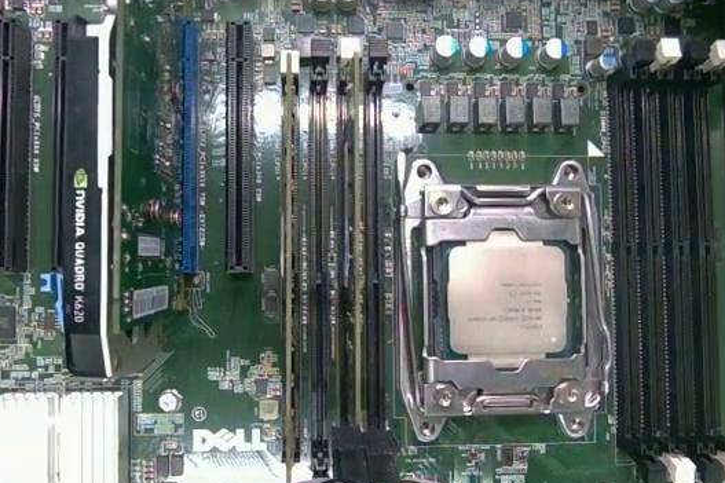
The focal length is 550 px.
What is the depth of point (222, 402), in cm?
19.7
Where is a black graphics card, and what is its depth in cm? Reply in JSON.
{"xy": [81, 180], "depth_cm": 12.9}
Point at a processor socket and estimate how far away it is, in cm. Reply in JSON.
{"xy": [504, 297], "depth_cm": 19.5}
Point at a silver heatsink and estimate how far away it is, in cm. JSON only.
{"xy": [52, 450], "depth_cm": 18.3}
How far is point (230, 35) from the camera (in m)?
0.195
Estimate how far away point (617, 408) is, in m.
0.202
